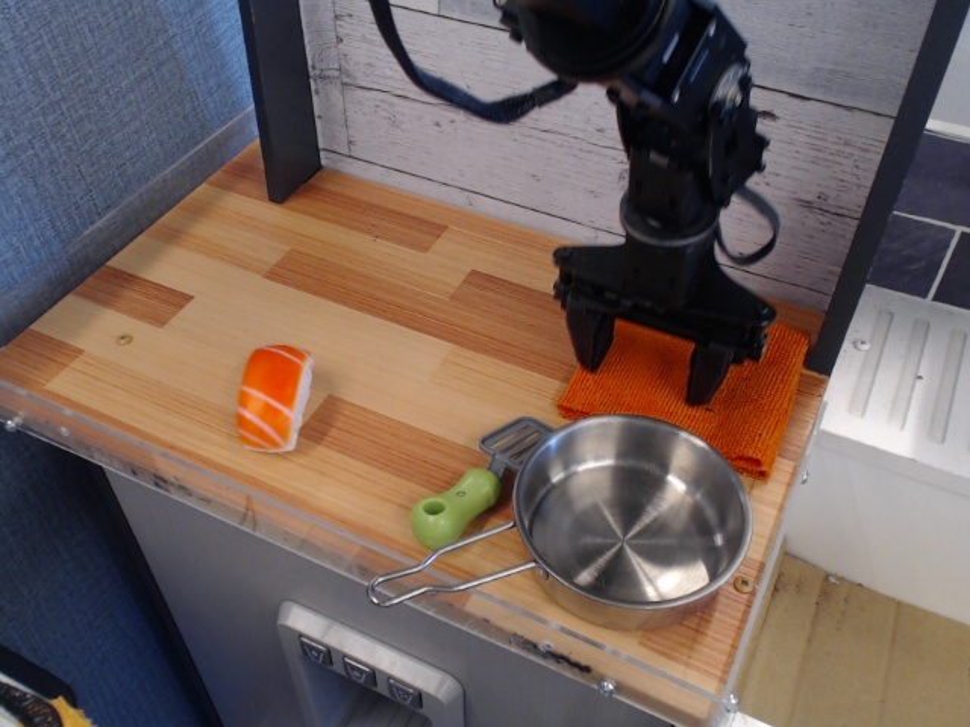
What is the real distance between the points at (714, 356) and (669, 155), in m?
0.10
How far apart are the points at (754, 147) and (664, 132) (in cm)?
3.5
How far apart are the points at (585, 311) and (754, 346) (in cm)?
7.8
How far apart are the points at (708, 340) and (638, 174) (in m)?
0.09
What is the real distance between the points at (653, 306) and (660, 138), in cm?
8.2
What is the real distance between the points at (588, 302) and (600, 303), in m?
0.008
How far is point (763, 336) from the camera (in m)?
0.41
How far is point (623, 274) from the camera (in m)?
0.42
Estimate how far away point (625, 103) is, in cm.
34.9
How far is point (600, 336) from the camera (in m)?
0.46
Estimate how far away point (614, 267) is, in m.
0.42
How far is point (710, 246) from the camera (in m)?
0.42
